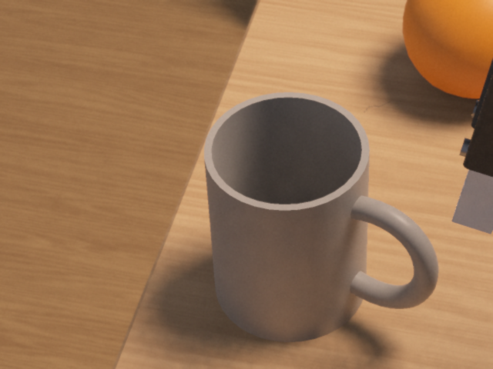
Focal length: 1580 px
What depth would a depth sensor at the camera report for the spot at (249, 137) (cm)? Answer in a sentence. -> Measured from the camera, the spot at (249, 137) is 65.8 centimeters away.
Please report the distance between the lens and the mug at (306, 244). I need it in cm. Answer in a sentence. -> In this image, the depth of the mug at (306, 244) is roughly 62.0 centimeters.
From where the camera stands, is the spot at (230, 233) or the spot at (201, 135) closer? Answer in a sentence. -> Of the two, the spot at (230, 233) and the spot at (201, 135), the one nearest the camera is the spot at (230, 233).
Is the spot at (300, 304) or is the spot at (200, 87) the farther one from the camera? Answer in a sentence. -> Between the spot at (300, 304) and the spot at (200, 87), the one lying at greater depth is the spot at (200, 87).
